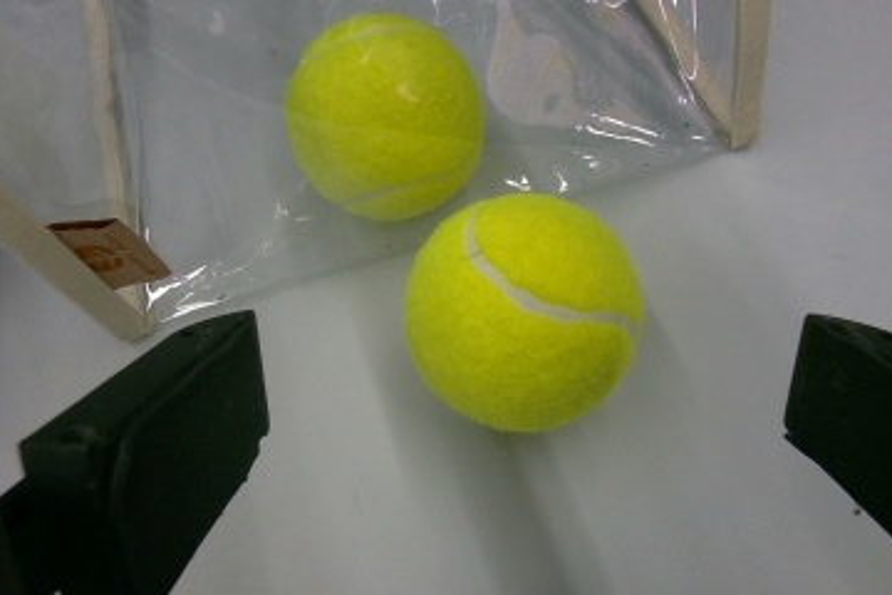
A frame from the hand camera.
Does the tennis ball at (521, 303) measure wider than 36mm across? yes
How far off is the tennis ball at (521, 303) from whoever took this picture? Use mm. 124mm
